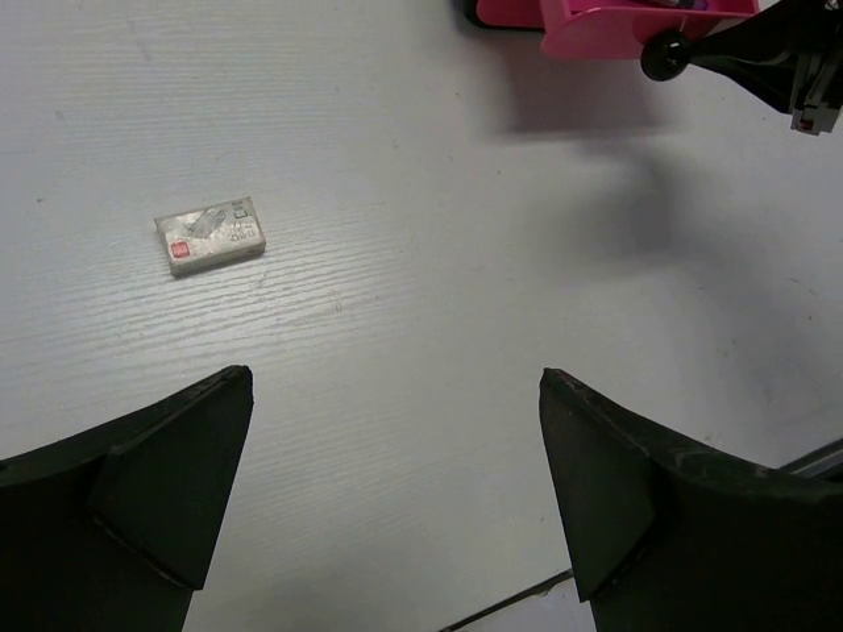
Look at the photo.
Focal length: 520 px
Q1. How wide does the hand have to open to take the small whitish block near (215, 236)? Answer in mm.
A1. 32mm

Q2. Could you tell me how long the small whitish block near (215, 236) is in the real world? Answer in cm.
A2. 5.2cm

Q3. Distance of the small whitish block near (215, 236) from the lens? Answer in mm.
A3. 290mm

